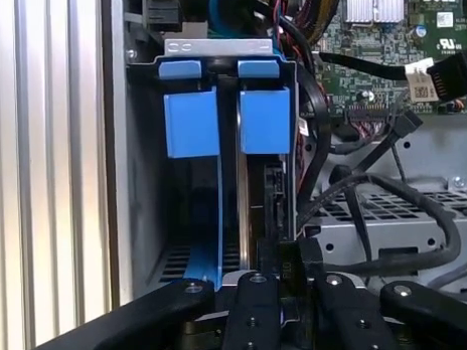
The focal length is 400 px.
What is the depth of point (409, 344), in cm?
9.8
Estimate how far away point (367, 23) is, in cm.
29.9
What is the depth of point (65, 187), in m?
0.309
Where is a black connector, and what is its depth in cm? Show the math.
Pixel: (454, 77)
Opposite edges: (447, 58), (463, 96)
Apparent span = √((463 − 447)² + (96 − 58)²) = 41 px
Real span ≈ 1.4 cm
Distance from the camera = focal length × real span / apparent span = 400 × 1.4 / 41 = 13.7 cm
